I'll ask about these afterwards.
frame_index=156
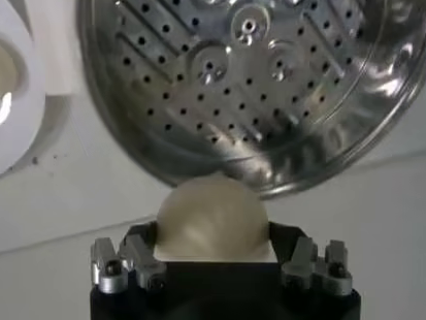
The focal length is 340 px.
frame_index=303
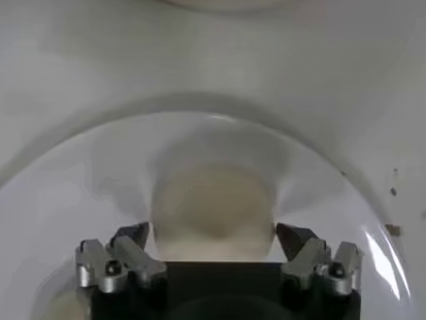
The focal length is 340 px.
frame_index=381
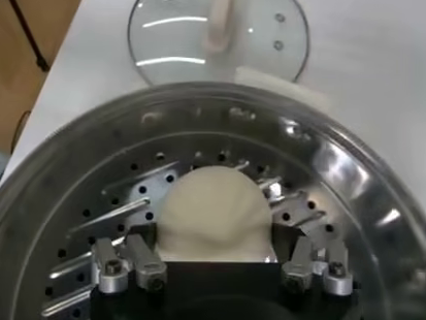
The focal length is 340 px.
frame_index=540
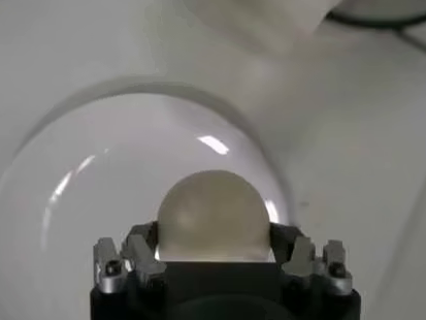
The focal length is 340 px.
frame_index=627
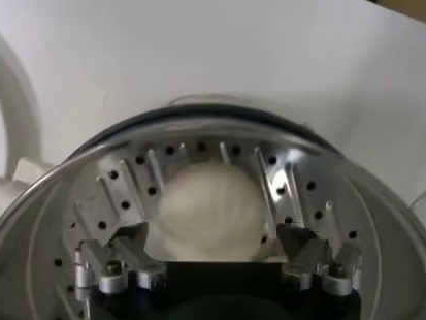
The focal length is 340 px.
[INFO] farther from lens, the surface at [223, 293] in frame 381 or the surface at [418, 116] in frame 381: the surface at [418, 116] in frame 381
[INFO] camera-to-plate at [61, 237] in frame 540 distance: 13.8 inches
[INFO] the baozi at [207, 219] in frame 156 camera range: 8.8 inches
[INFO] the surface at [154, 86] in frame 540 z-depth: 14.7 inches
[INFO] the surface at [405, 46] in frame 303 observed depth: 11.5 inches
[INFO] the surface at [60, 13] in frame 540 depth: 13.6 inches
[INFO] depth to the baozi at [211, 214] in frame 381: 8.8 inches
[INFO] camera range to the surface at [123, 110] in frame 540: 13.8 inches
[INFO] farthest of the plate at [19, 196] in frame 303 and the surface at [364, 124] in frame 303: the surface at [364, 124] in frame 303
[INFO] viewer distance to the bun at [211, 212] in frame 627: 8.5 inches
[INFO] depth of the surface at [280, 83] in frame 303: 10.6 inches
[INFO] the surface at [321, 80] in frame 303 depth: 10.8 inches
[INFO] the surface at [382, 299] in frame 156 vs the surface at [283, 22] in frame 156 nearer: the surface at [283, 22] in frame 156
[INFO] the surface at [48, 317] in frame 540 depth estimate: 13.7 inches
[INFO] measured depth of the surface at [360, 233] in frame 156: 21.8 inches
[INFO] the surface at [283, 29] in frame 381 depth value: 20.5 inches
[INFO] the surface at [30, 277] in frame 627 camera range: 10.3 inches
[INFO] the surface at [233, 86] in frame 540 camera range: 15.6 inches
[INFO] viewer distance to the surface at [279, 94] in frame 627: 15.1 inches
